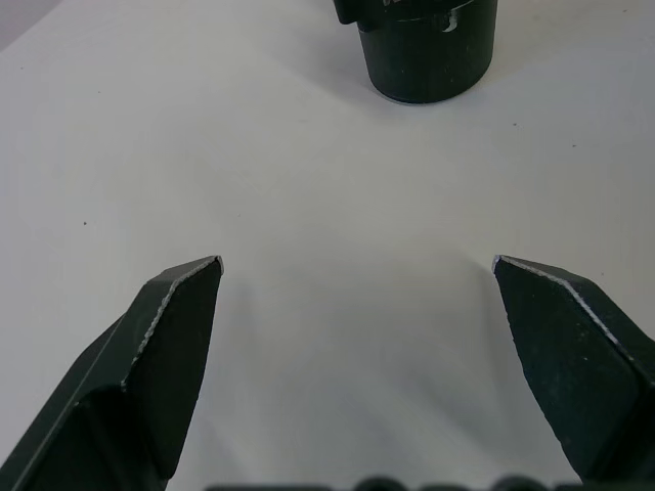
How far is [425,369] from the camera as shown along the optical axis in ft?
0.347

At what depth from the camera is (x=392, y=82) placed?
147mm

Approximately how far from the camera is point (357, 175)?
0.141 metres

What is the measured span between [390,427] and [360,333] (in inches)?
0.99

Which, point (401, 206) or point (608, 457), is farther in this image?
point (401, 206)

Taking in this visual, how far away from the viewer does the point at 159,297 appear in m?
0.071

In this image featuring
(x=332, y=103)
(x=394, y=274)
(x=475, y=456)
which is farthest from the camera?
(x=332, y=103)

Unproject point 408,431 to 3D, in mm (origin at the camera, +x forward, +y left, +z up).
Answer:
(101, -21, -48)

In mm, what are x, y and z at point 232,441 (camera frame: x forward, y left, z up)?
(108, 25, -54)

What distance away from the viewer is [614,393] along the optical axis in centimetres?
6.1

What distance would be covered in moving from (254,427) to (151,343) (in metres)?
0.057

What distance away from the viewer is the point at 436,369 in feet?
0.344

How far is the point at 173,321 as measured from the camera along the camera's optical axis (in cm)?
7.2

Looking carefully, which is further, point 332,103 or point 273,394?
point 332,103

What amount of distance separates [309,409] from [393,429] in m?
0.023

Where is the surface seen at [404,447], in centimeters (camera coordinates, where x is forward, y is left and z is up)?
(9.9, -2.0, -5.1)

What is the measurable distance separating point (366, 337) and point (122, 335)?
6.7 cm

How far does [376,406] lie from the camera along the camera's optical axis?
0.105 meters

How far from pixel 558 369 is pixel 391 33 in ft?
0.350

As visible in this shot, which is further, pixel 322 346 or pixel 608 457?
pixel 322 346

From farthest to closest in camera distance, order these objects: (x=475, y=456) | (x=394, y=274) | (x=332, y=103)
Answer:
(x=332, y=103), (x=394, y=274), (x=475, y=456)

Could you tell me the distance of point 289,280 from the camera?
127mm

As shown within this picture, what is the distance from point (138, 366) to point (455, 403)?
75 millimetres
